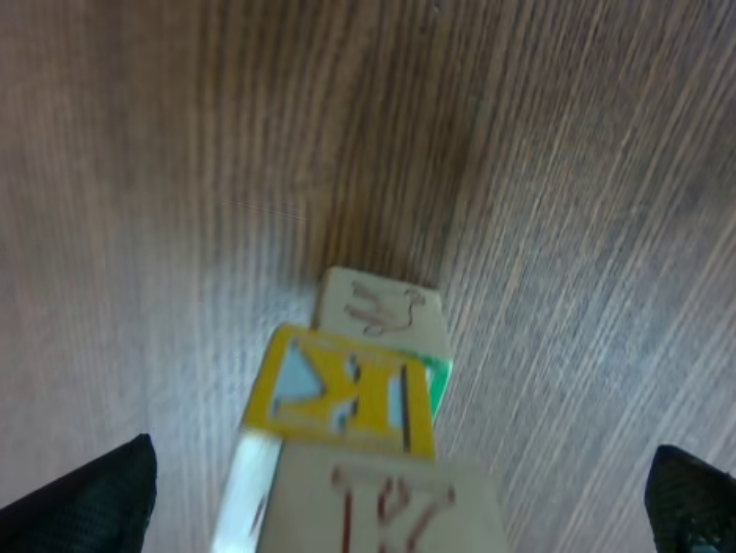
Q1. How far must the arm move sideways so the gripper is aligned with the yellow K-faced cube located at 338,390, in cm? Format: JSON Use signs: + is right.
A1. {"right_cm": -1.0}

